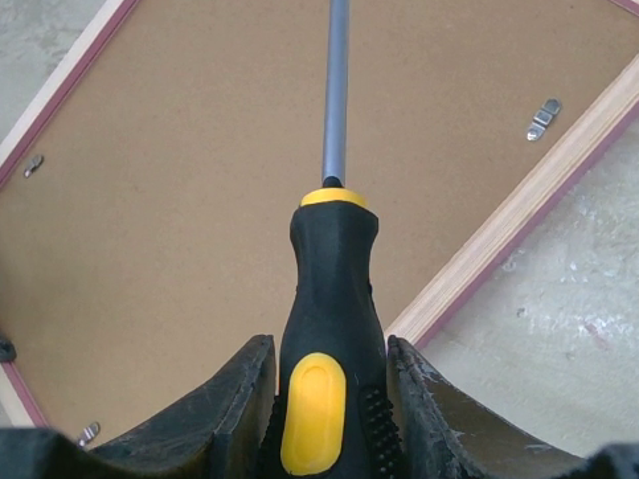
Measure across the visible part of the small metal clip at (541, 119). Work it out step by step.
Actual size ≈ 2.5 cm
Edges: (528, 139), (556, 99)
Apparent size = √((556 - 528)² + (139 - 99)²) = 49 px
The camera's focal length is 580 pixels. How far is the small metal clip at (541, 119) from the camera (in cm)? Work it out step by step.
Distance = focal length × actual size / apparent size = 580 × 2.5 / 49 = 29.6 cm
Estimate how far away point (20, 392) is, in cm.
39.3
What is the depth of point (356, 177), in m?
0.324
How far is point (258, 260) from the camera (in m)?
0.336
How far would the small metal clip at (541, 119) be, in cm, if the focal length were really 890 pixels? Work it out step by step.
Distance = focal length × actual size / apparent size = 890 × 2.5 / 49 = 45.4 cm
